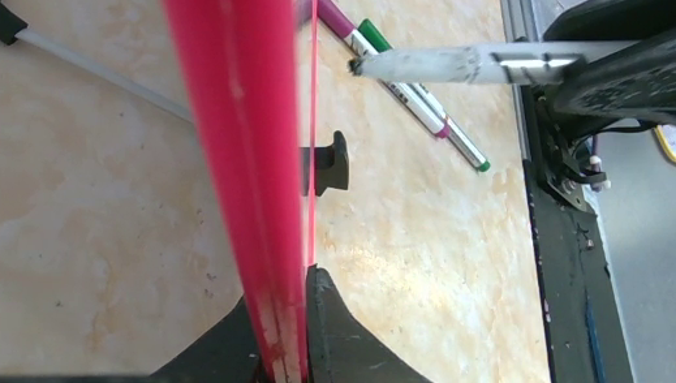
### How far into the scene is the spot at 317,261, counting from the camera?
(A) 266 mm
(B) 559 mm
(A)

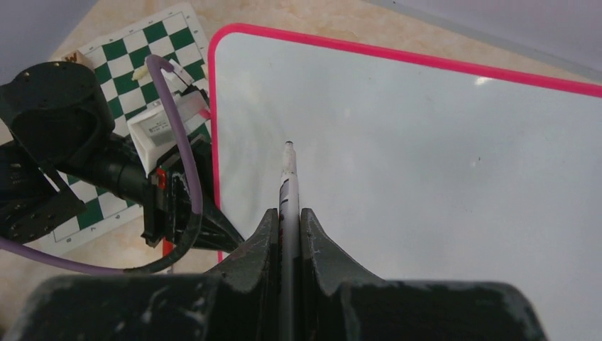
### How far into the scene is the spot at 468,124, counting from the camera?
(A) 192 mm
(B) 74 mm
(C) 119 mm
(D) 46 mm
(A)

